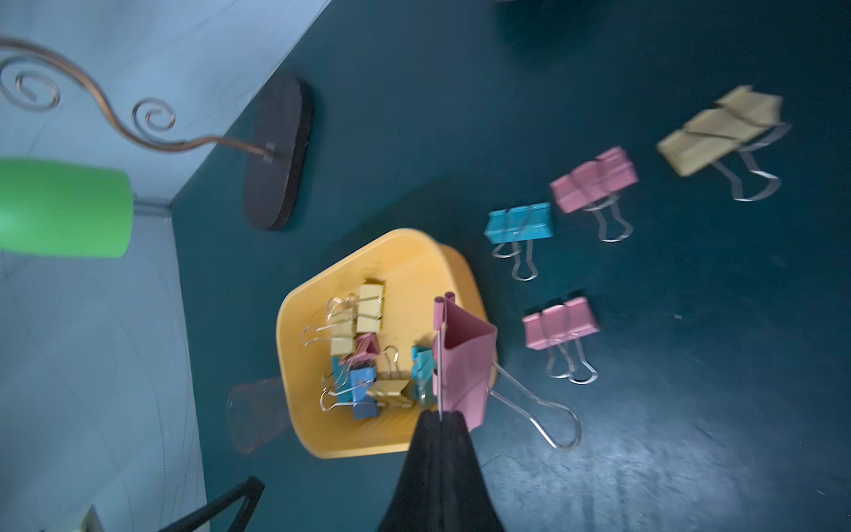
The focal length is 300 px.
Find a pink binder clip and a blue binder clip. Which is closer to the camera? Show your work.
Pink binder clip: at (598, 178), depth ~ 21.9 cm
Blue binder clip: at (518, 224), depth ~ 24.9 cm
Depths: 21.9 < 24.9
Closer to the camera: pink binder clip
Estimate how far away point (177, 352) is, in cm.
63.2
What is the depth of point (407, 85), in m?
0.336
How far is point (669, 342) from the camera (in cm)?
20.7
